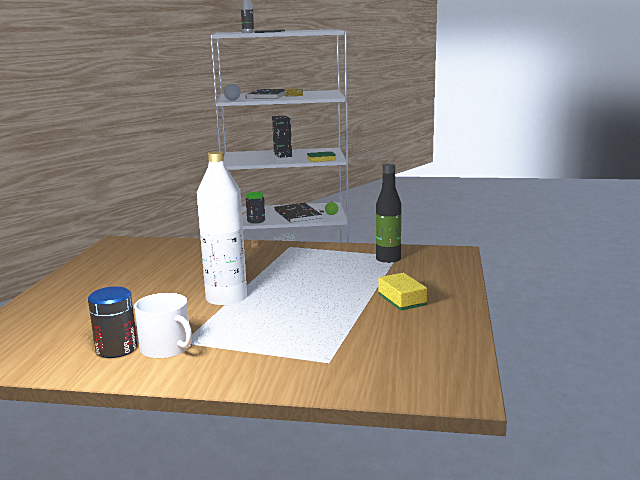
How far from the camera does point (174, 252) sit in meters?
1.747

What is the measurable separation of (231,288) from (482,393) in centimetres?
57.3

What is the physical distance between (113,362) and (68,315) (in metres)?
0.253

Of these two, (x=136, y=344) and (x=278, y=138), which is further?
(x=278, y=138)

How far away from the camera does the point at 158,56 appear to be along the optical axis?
3.978 metres

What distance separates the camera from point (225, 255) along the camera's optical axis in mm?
1388

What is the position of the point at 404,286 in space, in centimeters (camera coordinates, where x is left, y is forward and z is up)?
(-17.2, 139.1, -9.4)

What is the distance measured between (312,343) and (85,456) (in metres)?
1.386

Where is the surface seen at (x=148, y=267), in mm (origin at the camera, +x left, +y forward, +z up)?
(413, 1647, -66)

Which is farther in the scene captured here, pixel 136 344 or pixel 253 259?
pixel 253 259

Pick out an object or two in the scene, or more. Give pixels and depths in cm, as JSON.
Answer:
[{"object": "mug", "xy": [163, 326], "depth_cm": 119.0}, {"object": "sponge", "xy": [402, 291], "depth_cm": 136.6}]

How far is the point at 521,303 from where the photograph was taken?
11.002 feet

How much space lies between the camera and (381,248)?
162.9 cm

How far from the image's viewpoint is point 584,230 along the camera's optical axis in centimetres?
441.3

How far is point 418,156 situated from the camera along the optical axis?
247.62 inches

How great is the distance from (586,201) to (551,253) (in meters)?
1.262

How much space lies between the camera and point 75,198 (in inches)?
147.55
